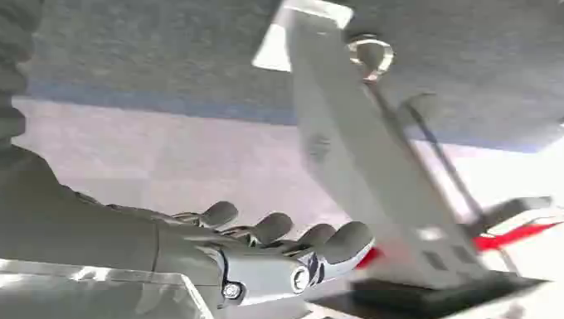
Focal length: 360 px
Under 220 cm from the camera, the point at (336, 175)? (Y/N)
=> Y
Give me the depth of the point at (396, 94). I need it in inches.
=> roughly 78.2 in
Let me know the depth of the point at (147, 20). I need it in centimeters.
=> roughly 114.1 cm
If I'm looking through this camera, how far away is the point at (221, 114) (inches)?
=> roughly 64.8 in
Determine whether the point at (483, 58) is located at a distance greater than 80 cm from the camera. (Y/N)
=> Y
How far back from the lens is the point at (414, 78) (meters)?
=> roughly 1.900 m
